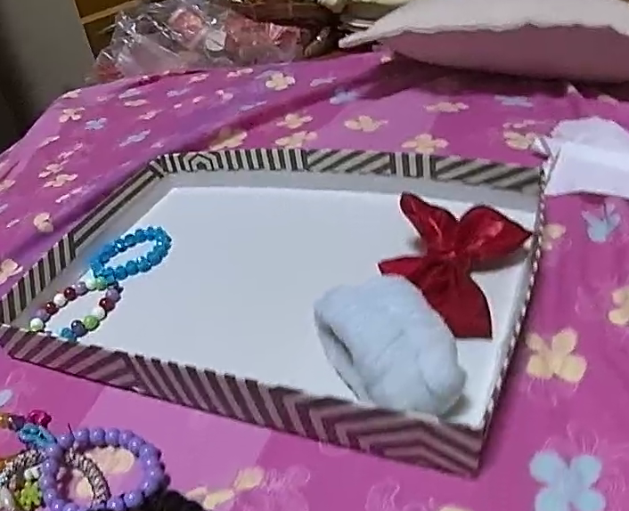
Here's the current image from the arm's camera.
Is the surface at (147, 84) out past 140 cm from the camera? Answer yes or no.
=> no
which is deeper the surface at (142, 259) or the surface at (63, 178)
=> the surface at (63, 178)
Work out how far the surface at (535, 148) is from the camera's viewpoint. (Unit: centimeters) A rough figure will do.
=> about 45 cm
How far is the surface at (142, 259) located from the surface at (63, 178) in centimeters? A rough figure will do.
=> about 32 cm
